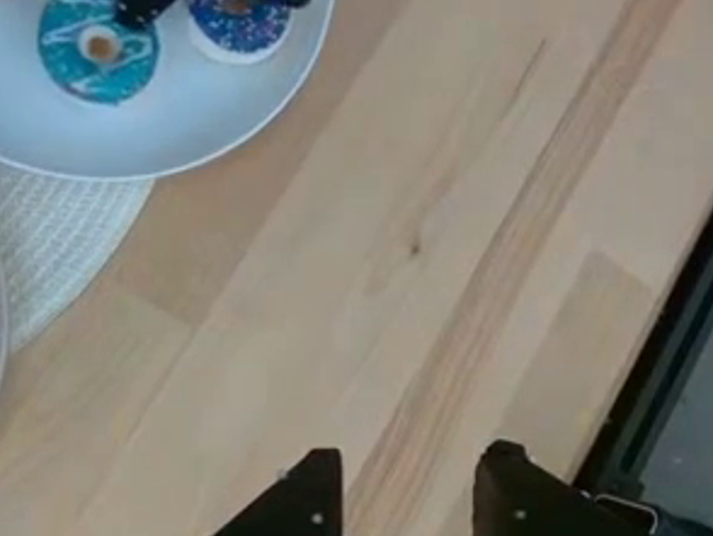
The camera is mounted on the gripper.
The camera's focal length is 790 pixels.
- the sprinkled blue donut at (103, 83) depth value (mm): 312
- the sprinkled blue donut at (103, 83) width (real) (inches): 2
